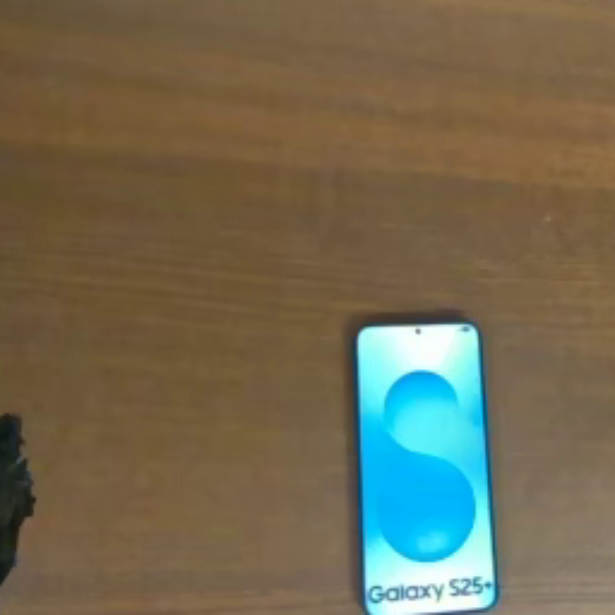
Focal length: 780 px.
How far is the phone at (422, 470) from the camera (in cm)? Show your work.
Physical size: about 7.5 cm
Edges: (357, 473), (489, 467)
Size in pixels = sqrt((489 - 357)^2 + (473 - 467)^2) = 132 px
Depth = focal length * physical size / size in pixels = 780 * 7.5 / 132 = 44.3 cm
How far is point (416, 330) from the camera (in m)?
0.46
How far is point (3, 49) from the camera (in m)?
0.47
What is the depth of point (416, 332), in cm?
45.8
